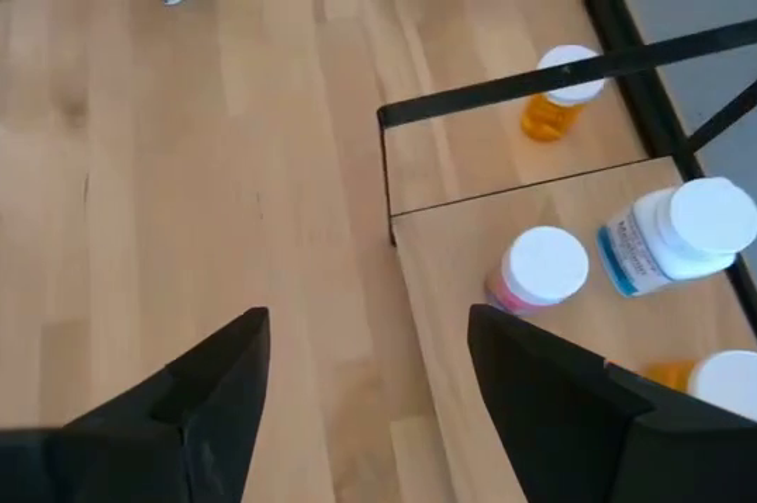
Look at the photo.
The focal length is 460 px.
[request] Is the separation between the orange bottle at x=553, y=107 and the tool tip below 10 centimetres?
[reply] No
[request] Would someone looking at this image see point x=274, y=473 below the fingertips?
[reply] Yes
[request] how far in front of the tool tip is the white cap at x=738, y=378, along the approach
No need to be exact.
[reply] About 8 centimetres
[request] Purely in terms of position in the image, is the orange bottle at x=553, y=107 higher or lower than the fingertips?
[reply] Higher
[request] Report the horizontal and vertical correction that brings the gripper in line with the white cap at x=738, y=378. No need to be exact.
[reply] Right 18 centimetres; down 7 centimetres
